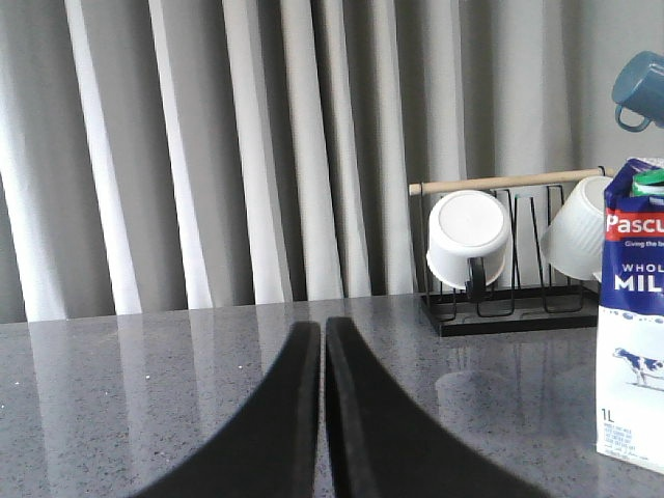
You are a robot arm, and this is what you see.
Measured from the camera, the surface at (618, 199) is 33.0 centimeters away.
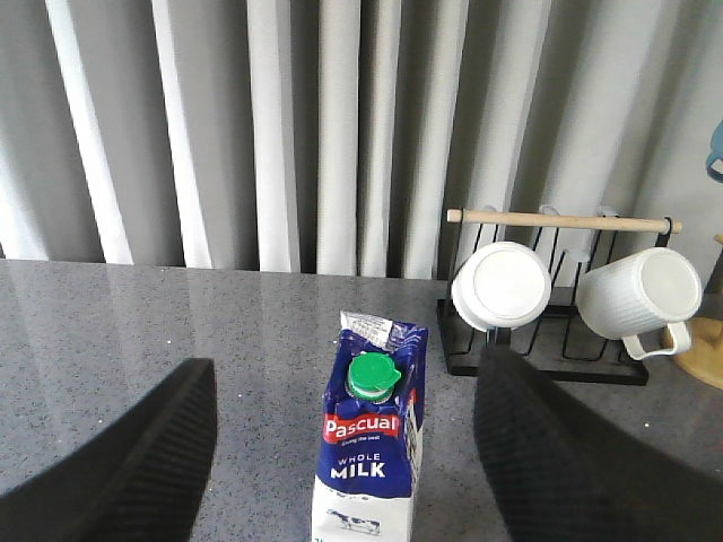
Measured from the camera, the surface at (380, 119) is 68.1 centimeters away.
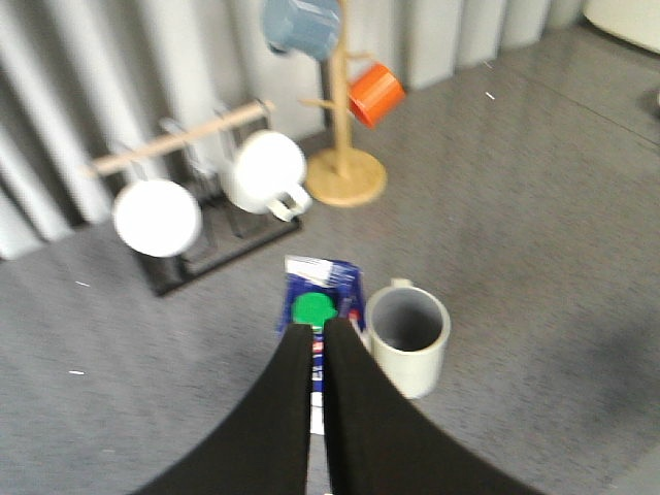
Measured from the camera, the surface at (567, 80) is 96.2 centimeters away.
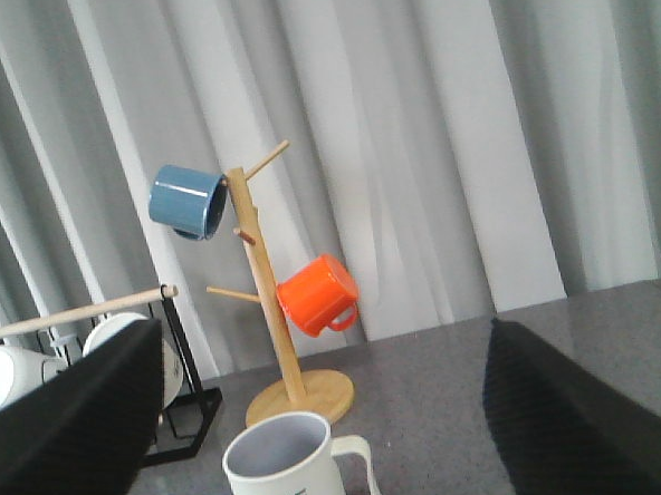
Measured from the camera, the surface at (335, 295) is 61.1 centimeters away.
